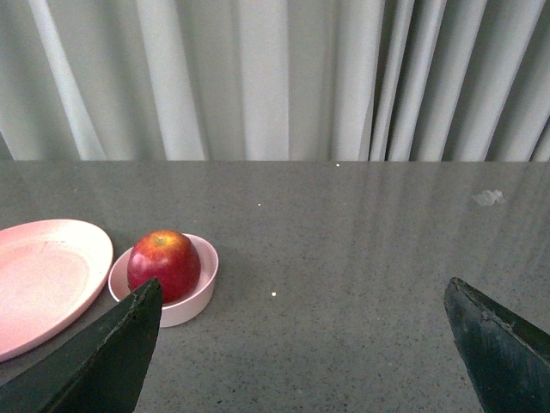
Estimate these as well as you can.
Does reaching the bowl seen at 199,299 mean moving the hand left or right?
left
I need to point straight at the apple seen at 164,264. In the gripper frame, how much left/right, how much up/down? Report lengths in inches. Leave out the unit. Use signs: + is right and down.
(-4.8, 6.1)
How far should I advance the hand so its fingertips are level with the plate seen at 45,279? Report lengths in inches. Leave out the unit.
9.8
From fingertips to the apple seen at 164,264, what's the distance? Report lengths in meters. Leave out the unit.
0.282
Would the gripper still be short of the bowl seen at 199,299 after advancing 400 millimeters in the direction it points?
No.
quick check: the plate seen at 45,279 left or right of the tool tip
left
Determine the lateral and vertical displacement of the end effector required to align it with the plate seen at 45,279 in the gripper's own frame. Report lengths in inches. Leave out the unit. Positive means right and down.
(-11.7, 8.6)
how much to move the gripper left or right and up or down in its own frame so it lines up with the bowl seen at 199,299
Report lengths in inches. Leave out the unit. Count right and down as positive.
(-3.6, 7.9)
